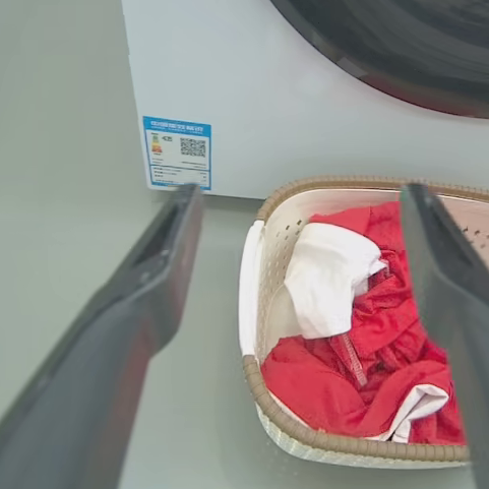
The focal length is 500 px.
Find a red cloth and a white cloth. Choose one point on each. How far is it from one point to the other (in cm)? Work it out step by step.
Red cloth: at (341, 377), depth ~ 44.0 cm
White cloth: at (335, 260), depth ~ 43.8 cm
Offset across the image ~ 10.5 cm
Depth offset = 44.0 - 43.8 = 0.2 cm
Straight-line distance = sqrt(offset across the image**2 + depth offset**2) = sqrt(10.5**2 + 0.2**2) = 10.5 cm
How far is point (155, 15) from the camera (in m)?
0.421
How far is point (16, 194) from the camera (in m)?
0.599
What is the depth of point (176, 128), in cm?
51.8
